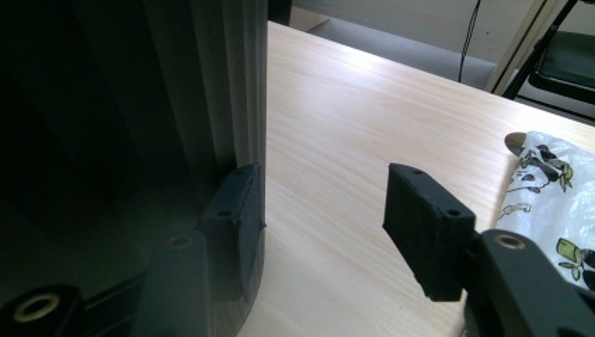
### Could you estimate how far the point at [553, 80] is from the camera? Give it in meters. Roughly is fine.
Around 0.92 meters.

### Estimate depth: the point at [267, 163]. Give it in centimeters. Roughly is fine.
Depth: 30 centimeters.

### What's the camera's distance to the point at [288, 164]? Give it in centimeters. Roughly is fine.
The camera is 30 centimeters from the point at [288, 164].

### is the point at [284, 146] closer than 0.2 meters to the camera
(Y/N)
N

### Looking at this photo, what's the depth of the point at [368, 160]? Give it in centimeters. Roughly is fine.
I'd estimate 30 centimeters.

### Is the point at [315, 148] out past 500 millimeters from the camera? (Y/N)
N

